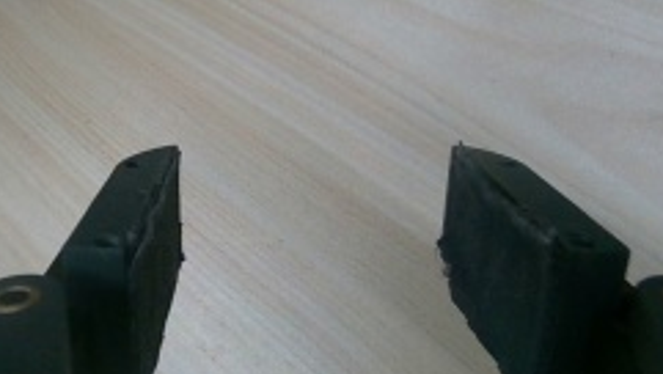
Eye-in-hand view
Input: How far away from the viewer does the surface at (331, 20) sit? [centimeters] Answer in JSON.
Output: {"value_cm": 20.5}
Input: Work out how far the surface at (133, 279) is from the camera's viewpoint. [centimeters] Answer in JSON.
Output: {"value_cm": 7.2}
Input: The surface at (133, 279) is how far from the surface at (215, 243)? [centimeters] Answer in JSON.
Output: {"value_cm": 12.2}
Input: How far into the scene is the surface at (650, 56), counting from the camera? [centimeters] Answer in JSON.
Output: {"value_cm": 17.9}
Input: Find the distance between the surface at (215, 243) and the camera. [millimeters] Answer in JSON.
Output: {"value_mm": 193}
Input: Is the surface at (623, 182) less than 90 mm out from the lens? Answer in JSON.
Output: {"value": false}
